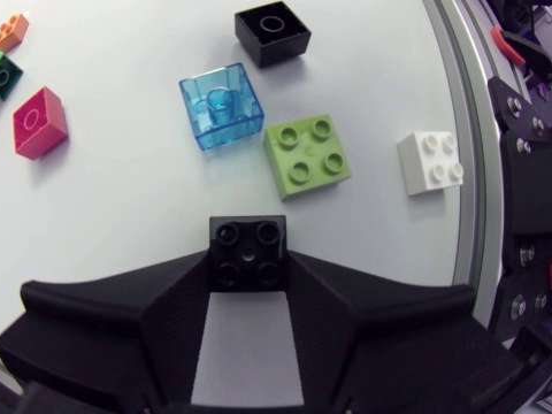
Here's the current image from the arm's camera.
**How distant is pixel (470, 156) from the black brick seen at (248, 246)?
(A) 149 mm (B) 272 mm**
A

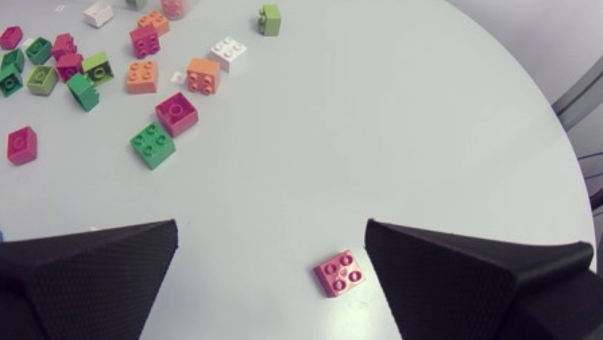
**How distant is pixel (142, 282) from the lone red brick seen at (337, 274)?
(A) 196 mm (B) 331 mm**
A

